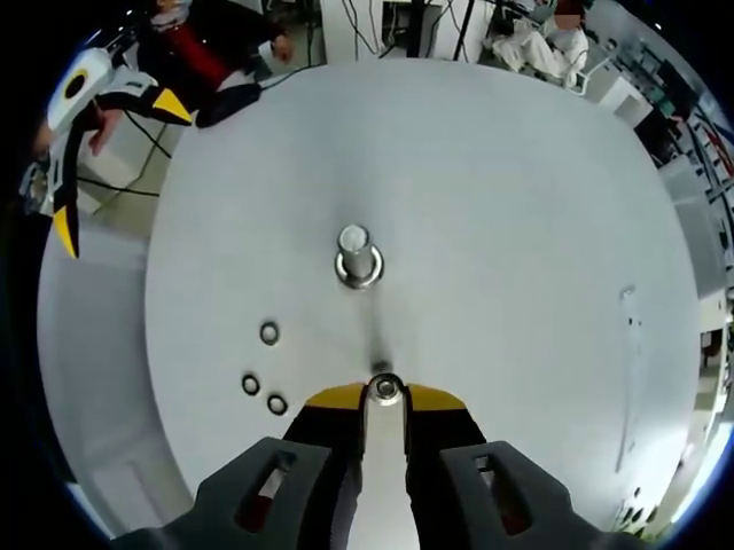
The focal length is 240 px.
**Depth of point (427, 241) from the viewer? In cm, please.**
20.2 centimeters

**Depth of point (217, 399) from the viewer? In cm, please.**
16.8 centimeters

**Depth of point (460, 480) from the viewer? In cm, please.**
4.2 centimeters

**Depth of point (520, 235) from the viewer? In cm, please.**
20.4 centimeters

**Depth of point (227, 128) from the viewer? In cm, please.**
24.0 centimeters

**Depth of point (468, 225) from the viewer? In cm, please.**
20.6 centimeters

